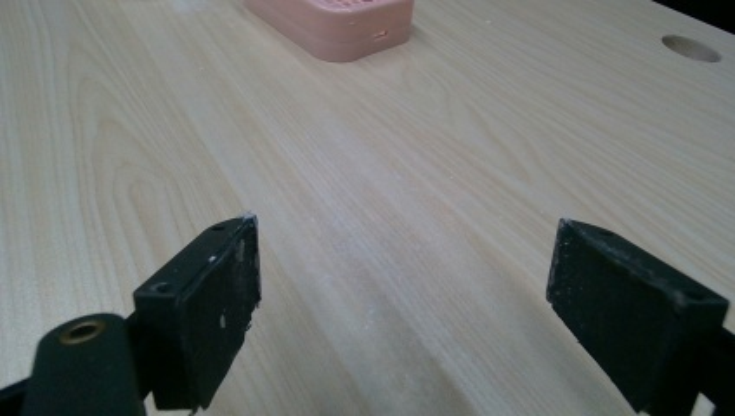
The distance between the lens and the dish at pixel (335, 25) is 236 mm.
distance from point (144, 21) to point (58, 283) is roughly 205 mm
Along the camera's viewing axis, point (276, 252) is 153 mm out.
